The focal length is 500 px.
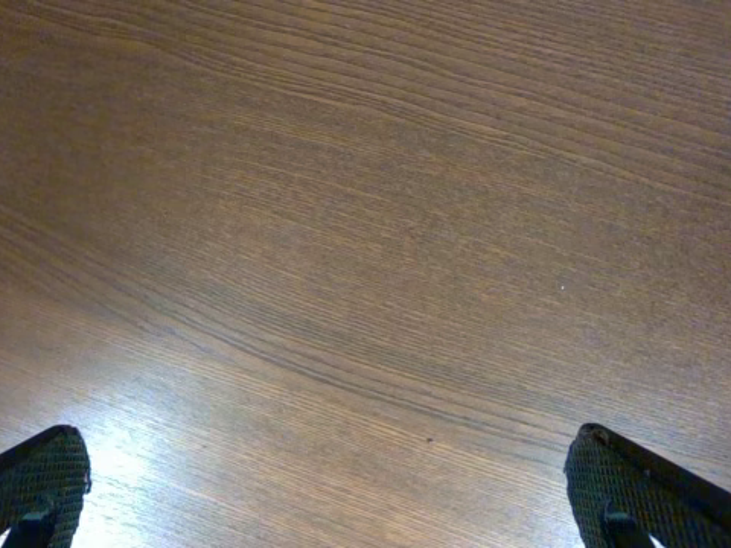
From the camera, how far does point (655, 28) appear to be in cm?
26.5

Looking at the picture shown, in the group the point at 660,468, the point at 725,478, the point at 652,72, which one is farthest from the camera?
the point at 725,478

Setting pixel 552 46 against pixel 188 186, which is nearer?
pixel 552 46

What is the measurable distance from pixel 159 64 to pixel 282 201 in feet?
0.380

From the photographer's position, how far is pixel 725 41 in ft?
0.860

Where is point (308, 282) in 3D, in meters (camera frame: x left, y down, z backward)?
(0.036, 0.005, -0.304)

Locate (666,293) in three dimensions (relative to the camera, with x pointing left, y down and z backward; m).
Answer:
(-0.164, 0.010, -0.280)

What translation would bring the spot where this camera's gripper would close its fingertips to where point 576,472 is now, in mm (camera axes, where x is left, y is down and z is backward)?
(-47, 4, -1)

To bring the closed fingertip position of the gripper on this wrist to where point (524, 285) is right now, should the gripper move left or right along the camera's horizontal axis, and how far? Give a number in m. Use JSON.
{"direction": "right", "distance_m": 0.097}

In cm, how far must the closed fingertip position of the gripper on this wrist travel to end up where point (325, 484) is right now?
24.8

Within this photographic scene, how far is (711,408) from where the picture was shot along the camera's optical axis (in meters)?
0.285

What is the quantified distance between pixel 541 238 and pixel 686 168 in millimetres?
81

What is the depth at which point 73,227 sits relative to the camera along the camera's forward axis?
0.319m

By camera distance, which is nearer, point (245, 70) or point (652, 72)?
point (652, 72)

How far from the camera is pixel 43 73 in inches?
12.14

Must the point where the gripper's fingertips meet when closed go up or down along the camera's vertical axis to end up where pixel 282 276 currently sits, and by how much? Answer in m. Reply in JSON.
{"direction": "up", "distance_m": 0.033}

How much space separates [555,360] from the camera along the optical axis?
0.292 metres

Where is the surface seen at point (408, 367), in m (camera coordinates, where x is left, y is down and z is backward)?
(-0.026, 0.057, -0.303)

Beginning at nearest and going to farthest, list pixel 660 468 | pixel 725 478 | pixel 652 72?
pixel 660 468
pixel 652 72
pixel 725 478

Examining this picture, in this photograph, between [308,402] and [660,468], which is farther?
[308,402]

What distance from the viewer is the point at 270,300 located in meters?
0.308

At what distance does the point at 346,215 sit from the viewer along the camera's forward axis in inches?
11.66

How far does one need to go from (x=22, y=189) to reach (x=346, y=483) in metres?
0.293

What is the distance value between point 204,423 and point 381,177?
0.198 metres

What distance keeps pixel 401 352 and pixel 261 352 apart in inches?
3.50

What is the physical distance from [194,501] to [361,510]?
11.7cm

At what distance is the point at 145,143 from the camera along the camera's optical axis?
12.04 inches
